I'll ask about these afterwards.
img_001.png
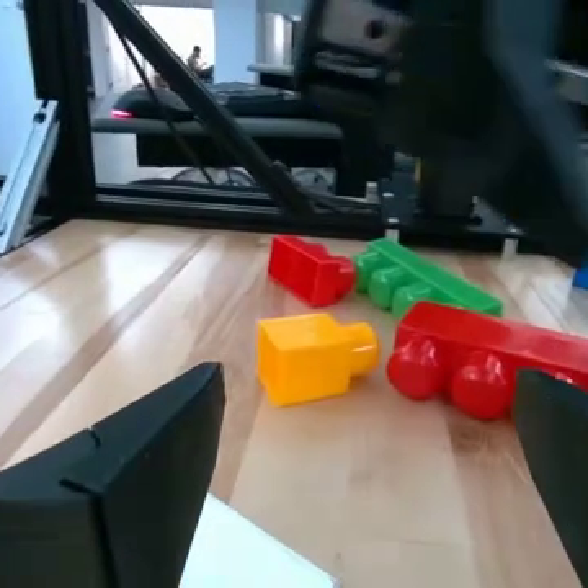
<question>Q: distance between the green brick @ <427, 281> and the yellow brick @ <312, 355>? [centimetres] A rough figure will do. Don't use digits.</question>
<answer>Eleven centimetres.</answer>
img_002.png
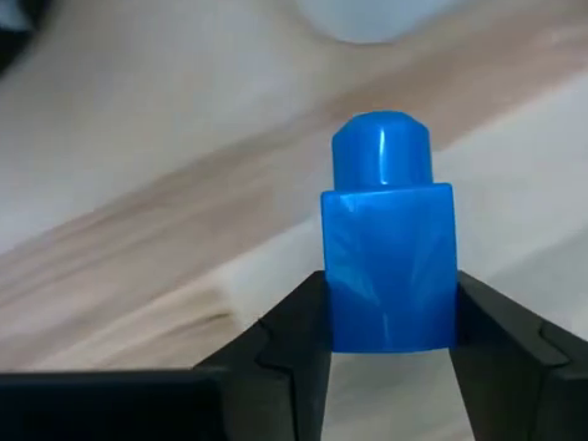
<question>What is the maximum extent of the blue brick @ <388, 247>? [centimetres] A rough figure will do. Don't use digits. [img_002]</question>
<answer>Five centimetres.</answer>
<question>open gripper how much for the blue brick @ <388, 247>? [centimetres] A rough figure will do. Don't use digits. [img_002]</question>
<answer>Three centimetres.</answer>
